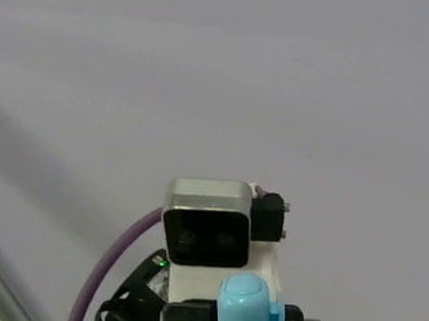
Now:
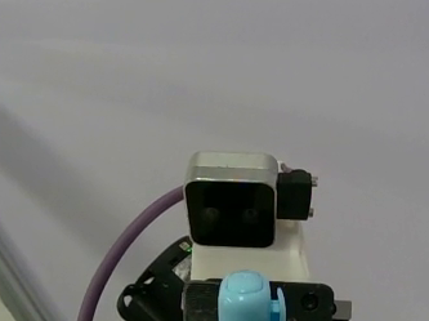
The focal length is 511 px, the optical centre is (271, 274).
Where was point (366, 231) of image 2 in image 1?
[336, 222]
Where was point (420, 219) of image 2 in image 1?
[389, 213]
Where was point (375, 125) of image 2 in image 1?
[348, 120]
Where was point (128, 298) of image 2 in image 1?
[105, 313]
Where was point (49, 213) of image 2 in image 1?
[18, 194]
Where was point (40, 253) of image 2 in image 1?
[9, 234]
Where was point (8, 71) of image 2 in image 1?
out of view
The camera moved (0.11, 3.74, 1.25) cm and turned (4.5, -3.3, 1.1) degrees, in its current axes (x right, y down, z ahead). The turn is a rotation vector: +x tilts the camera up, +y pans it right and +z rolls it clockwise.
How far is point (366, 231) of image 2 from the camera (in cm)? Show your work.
Same point in image 1: (336, 222)
Lens distortion: small
Corrected for the turn = (336, 222) rotated by (-4.5, 3.3, -1.1) degrees = (365, 261)
Disparity in y = 261 − 231 = 30 px
Pixels from centre = 261 − 274 = -13 px
Depth = (focal length × move down − pixels from centre × move ahead) / disparity = (511 × 3.74 − (-13) × 1.25) / 30 = (1911.14 − (-16.25)) / 30 = 1927.39 / 30 = 64.2 cm
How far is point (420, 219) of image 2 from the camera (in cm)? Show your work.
Same point in image 1: (389, 213)
Lens distortion: small
Corrected for the turn = (389, 213) rotated by (-4.5, 3.3, -1.1) degrees = (419, 250)
Disparity in y = 250 − 219 = 31 px
Pixels from centre = 250 − 274 = -24 px
Depth = (focal length × move down − pixels from centre × move ahead) / disparity = (511 × 3.74 − (-24) × 1.25) / 31 = (1911.14 − (-30)) / 31 = 1941.14 / 31 = 62.6 cm
